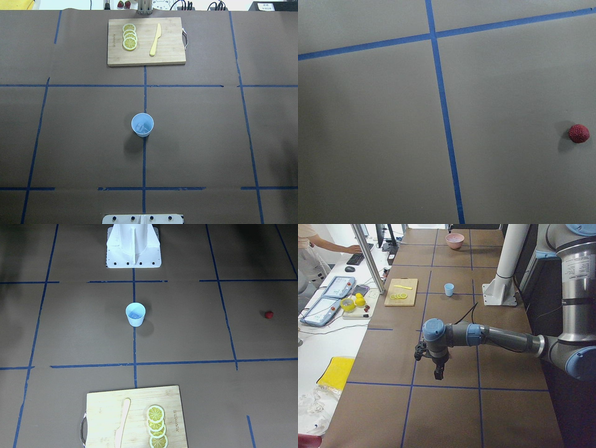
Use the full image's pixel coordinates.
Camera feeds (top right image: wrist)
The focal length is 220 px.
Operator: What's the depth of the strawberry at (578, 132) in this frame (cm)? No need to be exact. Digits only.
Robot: 35
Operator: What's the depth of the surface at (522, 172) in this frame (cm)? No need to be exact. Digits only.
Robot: 38
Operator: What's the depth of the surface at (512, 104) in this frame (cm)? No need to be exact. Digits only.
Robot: 37
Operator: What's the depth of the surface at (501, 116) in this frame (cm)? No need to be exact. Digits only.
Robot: 37
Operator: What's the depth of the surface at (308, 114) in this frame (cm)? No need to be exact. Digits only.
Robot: 37
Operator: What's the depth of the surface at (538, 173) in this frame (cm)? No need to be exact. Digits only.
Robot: 38
